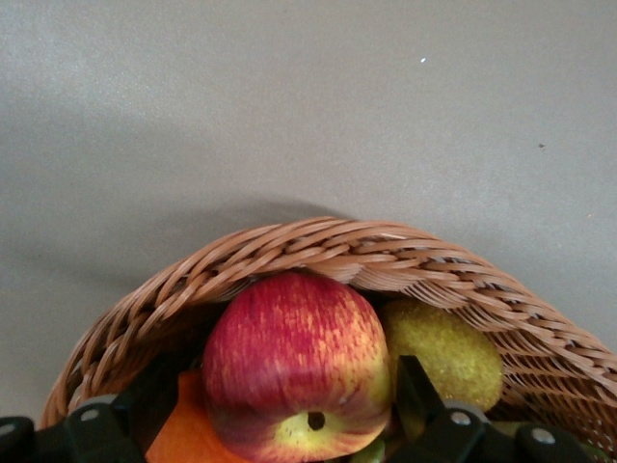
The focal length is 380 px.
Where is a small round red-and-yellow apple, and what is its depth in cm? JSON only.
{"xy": [296, 371], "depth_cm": 11.6}
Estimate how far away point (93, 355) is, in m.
0.14
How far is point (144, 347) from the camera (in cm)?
15.1
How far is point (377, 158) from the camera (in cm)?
20.2
